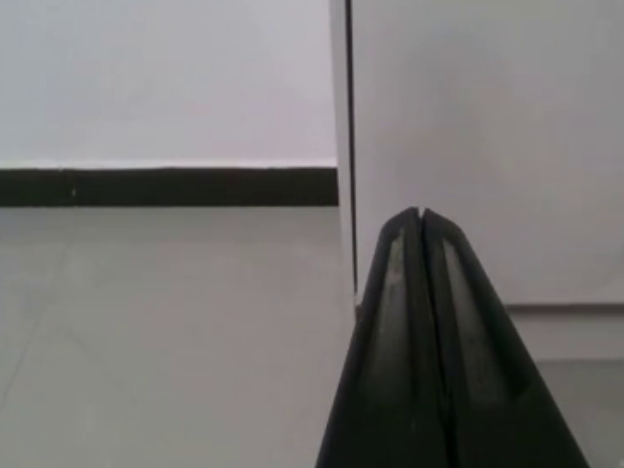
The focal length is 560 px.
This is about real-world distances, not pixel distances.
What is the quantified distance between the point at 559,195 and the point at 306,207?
348 mm

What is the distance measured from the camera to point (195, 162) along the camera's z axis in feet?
2.047

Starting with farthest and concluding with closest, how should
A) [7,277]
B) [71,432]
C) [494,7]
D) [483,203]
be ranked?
1. [7,277]
2. [71,432]
3. [483,203]
4. [494,7]

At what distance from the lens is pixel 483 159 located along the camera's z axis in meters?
0.326

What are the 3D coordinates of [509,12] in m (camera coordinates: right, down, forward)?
(0.093, -0.105, 0.260)

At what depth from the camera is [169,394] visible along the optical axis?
0.532 metres

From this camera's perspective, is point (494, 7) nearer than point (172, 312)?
Yes

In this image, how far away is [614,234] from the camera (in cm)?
37.2

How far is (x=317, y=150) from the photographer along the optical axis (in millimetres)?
605

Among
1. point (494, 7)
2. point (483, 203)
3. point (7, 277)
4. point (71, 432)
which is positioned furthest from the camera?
point (7, 277)

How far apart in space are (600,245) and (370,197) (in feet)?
0.572

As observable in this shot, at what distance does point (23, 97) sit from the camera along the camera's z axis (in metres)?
0.580

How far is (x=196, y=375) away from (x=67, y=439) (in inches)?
4.78

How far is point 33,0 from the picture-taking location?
0.509 m

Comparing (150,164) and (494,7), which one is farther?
(150,164)

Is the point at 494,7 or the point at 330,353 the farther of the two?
the point at 330,353

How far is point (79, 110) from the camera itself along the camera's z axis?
1.929 ft

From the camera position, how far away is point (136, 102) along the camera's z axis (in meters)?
0.575

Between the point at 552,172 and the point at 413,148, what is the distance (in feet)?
0.295

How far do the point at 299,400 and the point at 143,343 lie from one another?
0.550ft

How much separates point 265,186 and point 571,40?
41.1cm

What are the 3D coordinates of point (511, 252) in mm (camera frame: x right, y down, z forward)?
(142, 13, 388)

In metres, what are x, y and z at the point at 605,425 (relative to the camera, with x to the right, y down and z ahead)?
(0.273, 0.179, 0.487)
